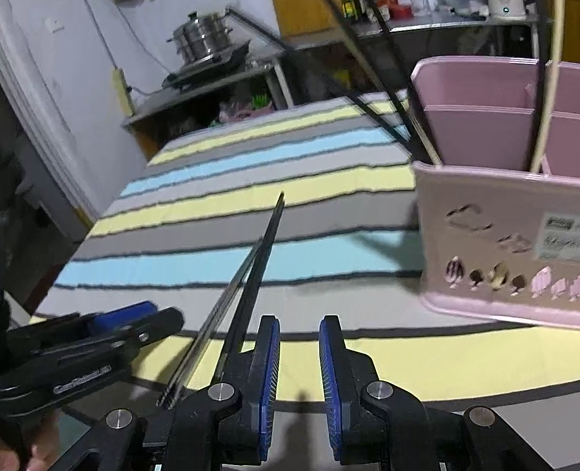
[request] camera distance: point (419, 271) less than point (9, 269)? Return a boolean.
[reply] true
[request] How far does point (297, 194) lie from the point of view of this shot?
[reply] 36.2 centimeters
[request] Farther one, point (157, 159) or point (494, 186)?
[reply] point (157, 159)
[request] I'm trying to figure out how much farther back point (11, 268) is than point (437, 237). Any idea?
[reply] 211.3 centimeters
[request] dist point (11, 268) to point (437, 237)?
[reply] 341.9 centimeters
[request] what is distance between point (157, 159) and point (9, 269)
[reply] 292.4 centimeters
